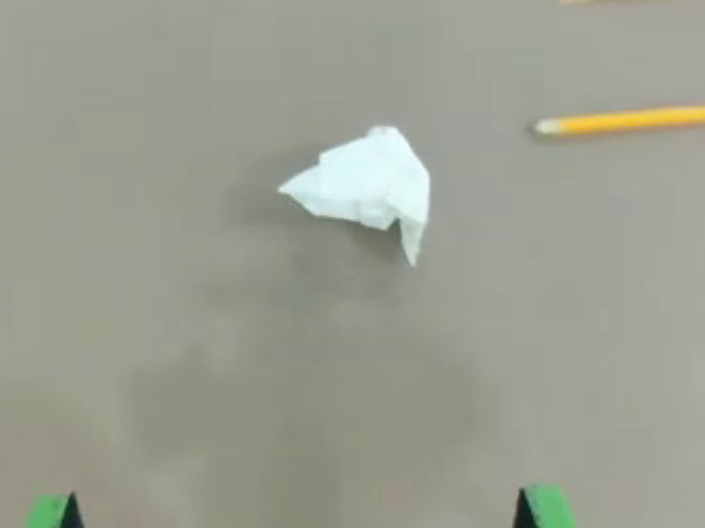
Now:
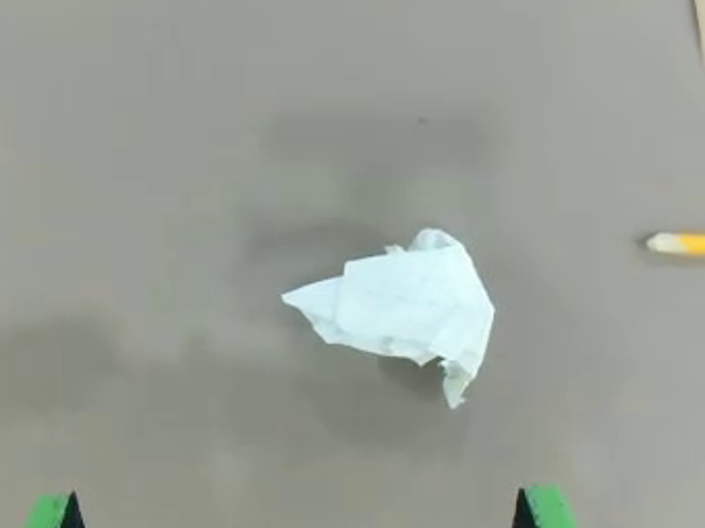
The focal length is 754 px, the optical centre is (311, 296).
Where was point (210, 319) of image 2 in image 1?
[222, 225]
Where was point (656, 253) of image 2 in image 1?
[542, 135]
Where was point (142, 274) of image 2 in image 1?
[166, 199]
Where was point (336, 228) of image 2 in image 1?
[306, 146]
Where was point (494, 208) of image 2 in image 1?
[417, 118]
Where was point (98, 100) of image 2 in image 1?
[117, 79]
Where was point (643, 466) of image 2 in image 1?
[567, 295]
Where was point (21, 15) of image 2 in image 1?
[49, 26]
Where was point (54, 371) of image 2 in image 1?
[105, 284]
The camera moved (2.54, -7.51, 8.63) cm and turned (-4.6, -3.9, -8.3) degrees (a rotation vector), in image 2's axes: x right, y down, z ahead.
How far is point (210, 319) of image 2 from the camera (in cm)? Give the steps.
Match in image 1: (222, 225)
Lens distortion: small
With the camera's turn undone = (222, 225) rotated by (4.6, 3.9, 8.3) degrees = (288, 156)
Shift in y = 156 − 319 = -163 px
Pixels from centre = 156 − 296 = -140 px
Depth = (focal length × move down − pixels from centre × move ahead) ÷ shift = (754 × (-7.51) − (-140) × 8.63) ÷ (-163) = (-5662.54 − (-1208.2)) ÷ (-163) = -4454.34 ÷ (-163) = 27.3 cm
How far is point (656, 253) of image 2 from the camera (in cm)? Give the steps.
Match in image 1: (542, 135)
Lens distortion: too large to triangulate
Depth by eye ≈ 26.5 cm
